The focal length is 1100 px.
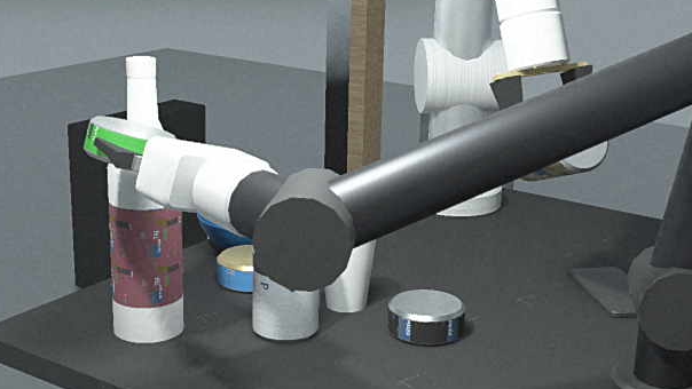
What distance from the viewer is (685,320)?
997 millimetres

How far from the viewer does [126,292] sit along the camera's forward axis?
1.173 metres

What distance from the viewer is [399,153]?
0.880 meters

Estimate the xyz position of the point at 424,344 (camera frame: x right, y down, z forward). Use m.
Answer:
(0.084, 0.162, 1.190)

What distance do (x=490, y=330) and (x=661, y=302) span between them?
279 millimetres

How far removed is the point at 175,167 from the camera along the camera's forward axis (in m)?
0.921

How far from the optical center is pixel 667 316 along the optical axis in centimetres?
99.7

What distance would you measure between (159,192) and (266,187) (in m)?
0.104

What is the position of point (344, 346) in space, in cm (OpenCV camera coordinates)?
(-0.2, 16.3, 119.0)

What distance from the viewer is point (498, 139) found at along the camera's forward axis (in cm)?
87.8

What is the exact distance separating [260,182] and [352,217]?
3.48 inches

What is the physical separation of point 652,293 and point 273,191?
0.366 meters

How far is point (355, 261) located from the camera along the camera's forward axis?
125.2cm

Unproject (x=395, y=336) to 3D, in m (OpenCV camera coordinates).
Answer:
(0.054, 0.155, 1.205)

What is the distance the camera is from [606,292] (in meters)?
1.333

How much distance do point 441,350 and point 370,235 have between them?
36.0 centimetres

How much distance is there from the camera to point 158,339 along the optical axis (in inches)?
46.83
